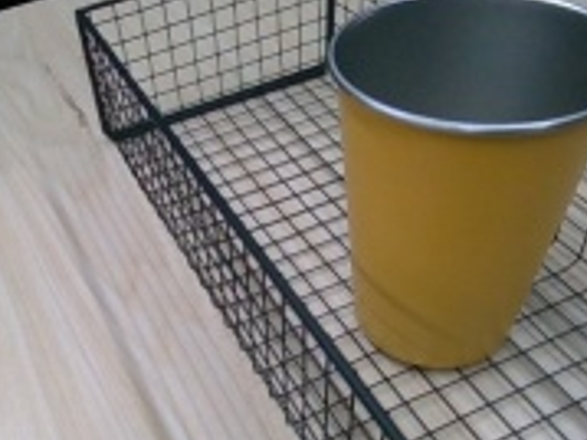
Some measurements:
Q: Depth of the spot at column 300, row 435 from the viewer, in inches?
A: roughly 10.1in
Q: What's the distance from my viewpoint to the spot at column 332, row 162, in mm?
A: roughly 379mm
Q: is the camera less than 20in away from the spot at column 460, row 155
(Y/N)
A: Y
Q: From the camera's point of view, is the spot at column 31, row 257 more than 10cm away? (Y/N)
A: Y
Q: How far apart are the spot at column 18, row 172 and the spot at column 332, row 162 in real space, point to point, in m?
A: roughly 0.171m
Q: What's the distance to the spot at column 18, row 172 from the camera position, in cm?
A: roughly 38.0cm
